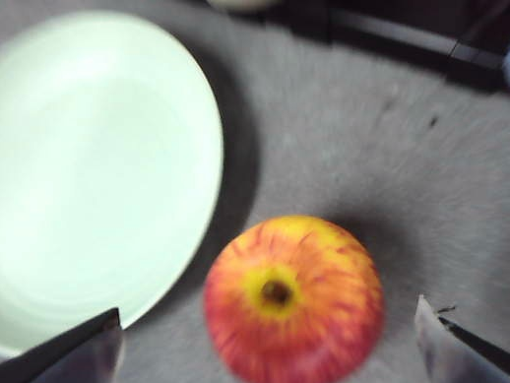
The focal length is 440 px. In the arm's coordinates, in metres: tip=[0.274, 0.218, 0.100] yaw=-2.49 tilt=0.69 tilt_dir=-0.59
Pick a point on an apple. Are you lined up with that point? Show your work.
Apple: pixel (293, 300)
Where the gripper would land if it went straight down: (292, 327)
Error right in the image ≈ 0.000 m
Error up in the image ≈ 0.010 m
Image right, in the arm's axes = (cos(yaw), sin(yaw)) = (cos(-2.49), sin(-2.49)) = (-0.795, -0.606)
Image up, in the arm's axes = (-sin(yaw), cos(yaw)) = (0.606, -0.795)
Move = error right × image right + error up × image up = 0.000 × (-0.795, -0.606) + 0.010 × (0.606, -0.795) = (0.006, -0.008) m
New position = tip + move = (0.274, 0.218) + (0.006, -0.008) = (0.280, 0.210) m
Distance to move = √(0.006² + (-0.008)²) = 0.010 m
Lined up (within 0.02 m)? 0.010 < 0.02, so yes
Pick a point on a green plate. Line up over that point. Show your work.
Green plate: pixel (69, 167)
Where the gripper would land if it went straight down: (292, 327)
Error right in the image ≈ -0.150 m
Error up in the image ≈ 0.100 m
Image right, in the arm's axes = (cos(yaw), sin(yaw)) = (cos(-2.49), sin(-2.49)) = (-0.795, -0.606)
Image up, in the arm's axes = (-sin(yaw), cos(yaw)) = (0.606, -0.795)
Move = error right × image right + error up × image up = -0.150 × (-0.795, -0.606) + 0.100 × (0.606, -0.795) = (0.180, 0.011) m
New position = tip + move = (0.274, 0.218) + (0.180, 0.011) = (0.454, 0.229) m
Distance to move = √(0.180² + 0.011²) = 0.180 m
Lined up before the move (within 0.02 m)? 0.180 ≥ 0.02, so no
